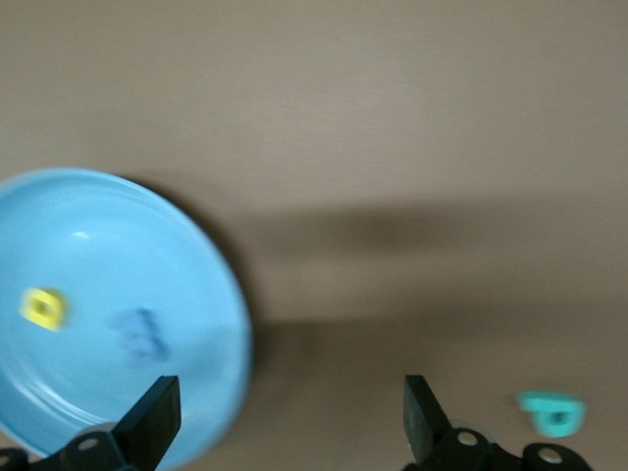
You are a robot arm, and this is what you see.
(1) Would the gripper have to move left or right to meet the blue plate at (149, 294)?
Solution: left
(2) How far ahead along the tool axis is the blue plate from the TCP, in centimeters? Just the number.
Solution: 7.9
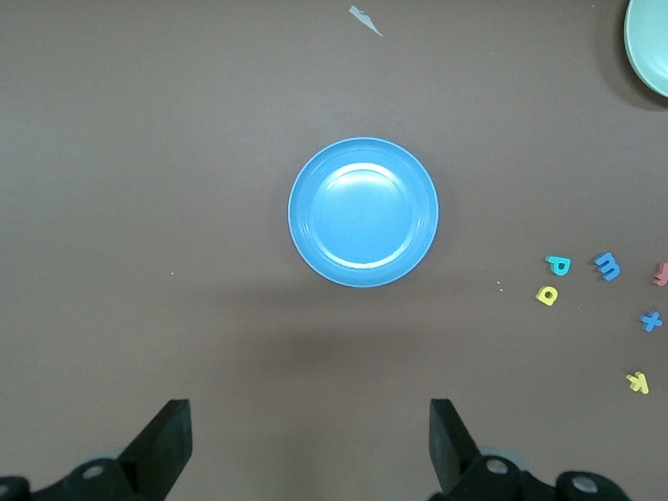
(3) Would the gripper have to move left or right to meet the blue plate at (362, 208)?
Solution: right
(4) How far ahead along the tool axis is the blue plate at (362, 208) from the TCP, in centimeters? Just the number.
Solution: 39.5
